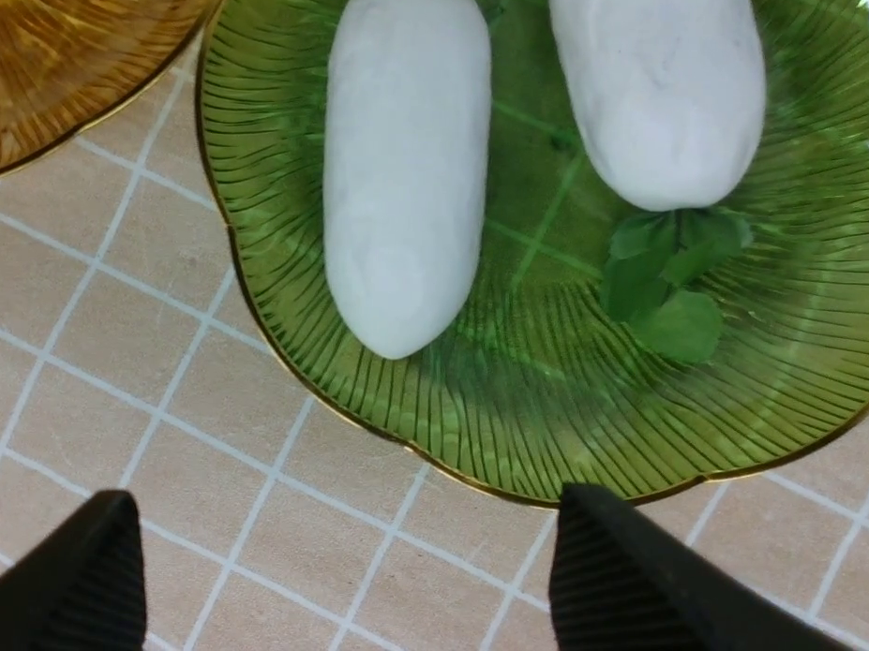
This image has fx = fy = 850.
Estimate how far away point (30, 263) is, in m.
0.324
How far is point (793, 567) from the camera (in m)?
0.309
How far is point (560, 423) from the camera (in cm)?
30.2
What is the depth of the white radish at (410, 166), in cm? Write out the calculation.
Real size ≈ 5.2 cm
Endpoints: (325, 162), (486, 170)
Size in the image = √((486 - 325)² + (170 - 162)²) = 161 px
Depth = focal length · real size / size in the image = 850 · 5.2 / 161 = 27.5 cm
